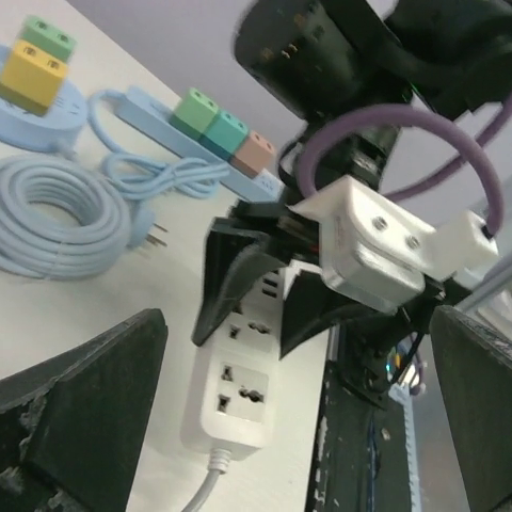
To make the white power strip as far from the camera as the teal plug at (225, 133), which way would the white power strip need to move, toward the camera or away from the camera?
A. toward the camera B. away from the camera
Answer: B.
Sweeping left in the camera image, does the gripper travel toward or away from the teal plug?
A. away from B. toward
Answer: B.
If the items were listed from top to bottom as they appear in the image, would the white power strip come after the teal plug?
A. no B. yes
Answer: B.
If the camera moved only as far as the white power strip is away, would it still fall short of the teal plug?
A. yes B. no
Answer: A.
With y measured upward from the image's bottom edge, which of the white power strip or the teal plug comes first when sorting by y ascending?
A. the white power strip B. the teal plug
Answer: A.
